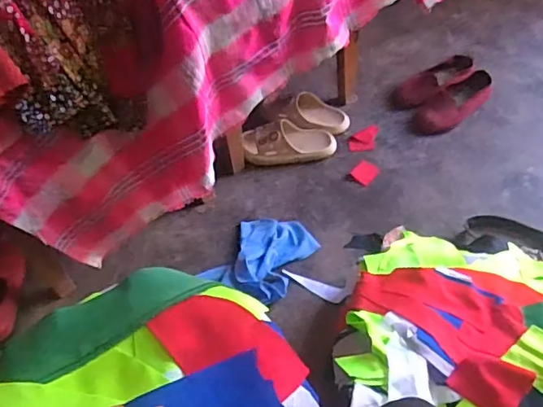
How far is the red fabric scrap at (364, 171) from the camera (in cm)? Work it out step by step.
Opposite edges: (372, 163), (356, 182)
Physical size across the view ≈ 5.4 cm
Size in pixels = sqrt((372 - 356)^2 + (182 - 163)^2) = 25 px
Focal length ≈ 540 px
Distance from the camera = focal length * physical size / size in pixels = 540 * 5.4 / 25 = 116.6 cm
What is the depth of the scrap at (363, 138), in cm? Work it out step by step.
Opposite edges: (348, 138), (375, 138)
Physical size across the view ≈ 6.1 cm
Size in pixels = 375 - 348 = 27 px
Distance from the camera = focal length * physical size / size in pixels = 540 * 6.1 / 27 = 122.0 cm
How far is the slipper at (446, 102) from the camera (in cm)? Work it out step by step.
Opposite edges: (414, 130), (491, 78)
Physical size across the view ≈ 21.2 cm
Size in pixels = sqrt((491 - 414)^2 + (130 - 78)^2) = 93 px
Distance from the camera = focal length * physical size / size in pixels = 540 * 21.2 / 93 = 123.1 cm
